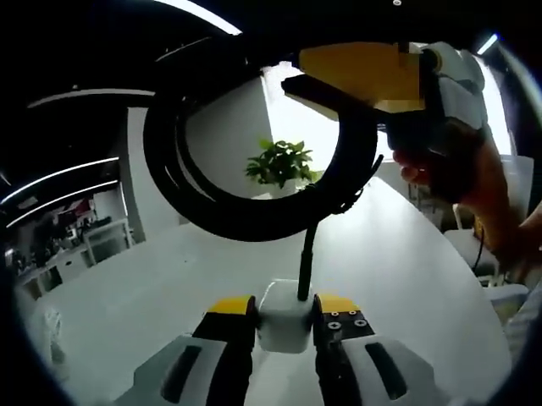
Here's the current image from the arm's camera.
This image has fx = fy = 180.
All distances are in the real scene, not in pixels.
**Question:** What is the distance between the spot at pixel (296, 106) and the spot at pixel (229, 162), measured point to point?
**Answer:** 1.26 m.

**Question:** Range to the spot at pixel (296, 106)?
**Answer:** 2.03 m.

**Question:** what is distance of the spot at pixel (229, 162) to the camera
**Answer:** 2.51 m.

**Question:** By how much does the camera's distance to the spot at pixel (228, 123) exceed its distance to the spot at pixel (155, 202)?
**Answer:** 0.38 m.

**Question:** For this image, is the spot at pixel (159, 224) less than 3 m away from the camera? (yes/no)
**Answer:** Yes.

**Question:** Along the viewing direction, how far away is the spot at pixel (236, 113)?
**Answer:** 2.27 m.

